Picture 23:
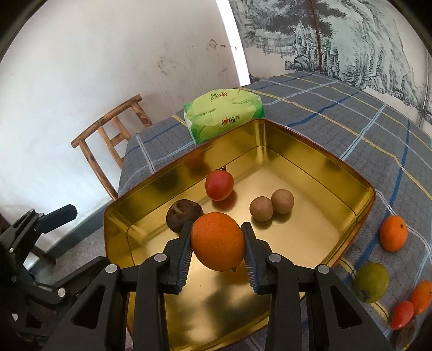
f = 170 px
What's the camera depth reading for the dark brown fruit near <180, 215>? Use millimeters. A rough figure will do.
161 mm
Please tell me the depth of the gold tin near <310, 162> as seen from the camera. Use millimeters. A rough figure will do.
170 mm
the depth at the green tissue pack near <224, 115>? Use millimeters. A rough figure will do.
249 mm
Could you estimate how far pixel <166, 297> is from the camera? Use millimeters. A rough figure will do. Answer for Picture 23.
133 mm
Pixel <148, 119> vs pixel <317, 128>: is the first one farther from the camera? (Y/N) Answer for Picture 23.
Y
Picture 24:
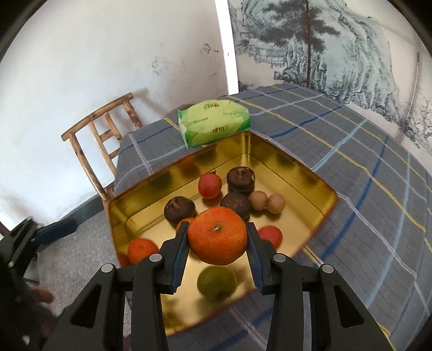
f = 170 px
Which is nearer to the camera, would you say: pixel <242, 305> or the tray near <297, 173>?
pixel <242, 305>
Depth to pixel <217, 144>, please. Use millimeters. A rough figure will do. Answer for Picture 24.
239 mm
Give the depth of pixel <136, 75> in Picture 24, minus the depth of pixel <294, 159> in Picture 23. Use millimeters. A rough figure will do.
488 mm
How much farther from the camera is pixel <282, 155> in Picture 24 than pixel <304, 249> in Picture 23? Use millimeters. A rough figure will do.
78 mm
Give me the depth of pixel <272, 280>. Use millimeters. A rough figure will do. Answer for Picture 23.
65 mm
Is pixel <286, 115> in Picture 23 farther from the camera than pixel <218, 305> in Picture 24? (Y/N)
Y
